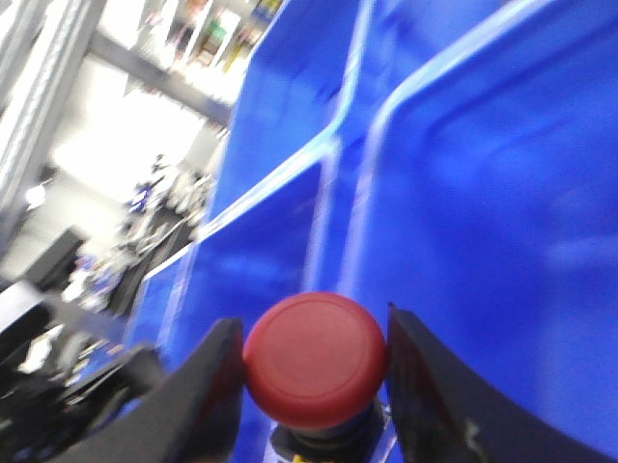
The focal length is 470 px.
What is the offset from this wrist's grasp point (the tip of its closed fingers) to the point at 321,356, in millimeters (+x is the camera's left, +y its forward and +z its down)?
(-1, 5, 3)

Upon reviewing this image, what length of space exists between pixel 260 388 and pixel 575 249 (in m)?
0.30

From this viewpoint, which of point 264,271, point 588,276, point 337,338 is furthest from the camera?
point 264,271

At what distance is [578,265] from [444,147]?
4.93 inches

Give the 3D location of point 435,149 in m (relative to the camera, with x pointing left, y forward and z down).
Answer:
(-0.086, 0.315, -0.047)

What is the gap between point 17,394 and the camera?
0.890 ft

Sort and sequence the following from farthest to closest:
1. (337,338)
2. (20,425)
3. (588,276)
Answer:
(588,276)
(20,425)
(337,338)

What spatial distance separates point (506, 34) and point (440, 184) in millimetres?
110

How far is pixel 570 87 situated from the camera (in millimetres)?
251

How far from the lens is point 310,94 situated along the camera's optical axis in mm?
838

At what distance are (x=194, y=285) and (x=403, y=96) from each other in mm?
494

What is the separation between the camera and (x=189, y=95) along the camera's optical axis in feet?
4.26

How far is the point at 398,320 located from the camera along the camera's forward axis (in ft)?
0.35

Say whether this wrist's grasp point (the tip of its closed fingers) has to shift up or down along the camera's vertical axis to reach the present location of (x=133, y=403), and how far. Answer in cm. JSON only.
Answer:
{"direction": "down", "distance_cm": 8.6}

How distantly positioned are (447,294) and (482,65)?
0.452ft

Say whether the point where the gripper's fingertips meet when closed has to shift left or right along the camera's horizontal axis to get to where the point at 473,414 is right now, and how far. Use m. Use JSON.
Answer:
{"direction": "right", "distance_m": 0.022}

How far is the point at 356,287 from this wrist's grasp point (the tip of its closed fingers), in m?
0.16

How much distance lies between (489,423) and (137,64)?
1332 mm

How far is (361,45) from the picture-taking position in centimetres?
38.7

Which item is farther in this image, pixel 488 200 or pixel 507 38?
pixel 488 200

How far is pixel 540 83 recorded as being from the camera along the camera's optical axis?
0.25 metres

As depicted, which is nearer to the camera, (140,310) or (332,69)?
(332,69)

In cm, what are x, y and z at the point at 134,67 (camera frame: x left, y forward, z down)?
(44.3, 123.8, -39.7)

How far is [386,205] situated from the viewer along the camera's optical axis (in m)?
0.29

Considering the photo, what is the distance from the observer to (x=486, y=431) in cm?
6.7

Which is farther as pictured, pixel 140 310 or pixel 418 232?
pixel 140 310

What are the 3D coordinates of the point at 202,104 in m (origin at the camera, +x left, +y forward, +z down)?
(0.285, 1.312, -0.319)
